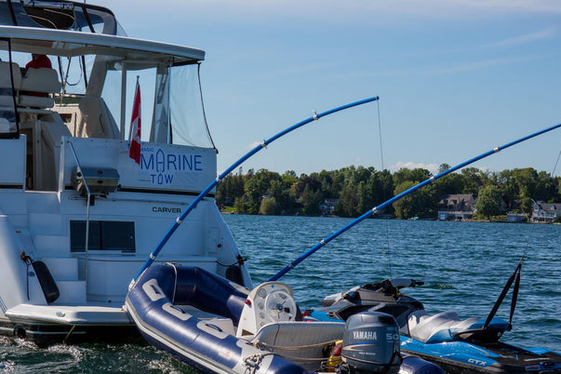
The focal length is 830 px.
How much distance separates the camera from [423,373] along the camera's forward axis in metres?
8.03

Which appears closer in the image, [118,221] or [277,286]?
[277,286]

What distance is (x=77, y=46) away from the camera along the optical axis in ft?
37.0

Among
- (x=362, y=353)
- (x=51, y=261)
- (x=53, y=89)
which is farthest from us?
(x=53, y=89)

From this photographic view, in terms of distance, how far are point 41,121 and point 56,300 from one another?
3.14 meters

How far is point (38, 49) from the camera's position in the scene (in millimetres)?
12302

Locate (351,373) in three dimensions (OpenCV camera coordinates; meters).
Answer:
(0.66, 1.75, 7.78)

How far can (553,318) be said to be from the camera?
15.3 m

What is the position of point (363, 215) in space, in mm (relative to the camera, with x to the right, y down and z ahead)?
(974, 338, 9882)

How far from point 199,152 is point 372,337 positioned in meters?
4.77

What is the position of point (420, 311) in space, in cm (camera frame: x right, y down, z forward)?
(175, 155, 1044)

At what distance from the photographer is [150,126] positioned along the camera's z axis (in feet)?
38.8

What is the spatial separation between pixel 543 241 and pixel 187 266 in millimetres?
49540

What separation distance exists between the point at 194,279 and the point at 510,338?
17.6 ft

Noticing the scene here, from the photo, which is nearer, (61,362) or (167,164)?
(61,362)

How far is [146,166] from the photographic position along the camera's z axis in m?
11.1

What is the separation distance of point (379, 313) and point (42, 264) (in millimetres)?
4214

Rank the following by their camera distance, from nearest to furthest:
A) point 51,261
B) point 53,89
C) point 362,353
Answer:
point 362,353
point 51,261
point 53,89

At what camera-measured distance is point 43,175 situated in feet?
38.0

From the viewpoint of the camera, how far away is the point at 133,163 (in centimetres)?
1099

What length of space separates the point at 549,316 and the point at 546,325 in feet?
3.79

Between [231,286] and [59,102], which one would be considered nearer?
[231,286]

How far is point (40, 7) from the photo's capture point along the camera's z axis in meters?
12.1
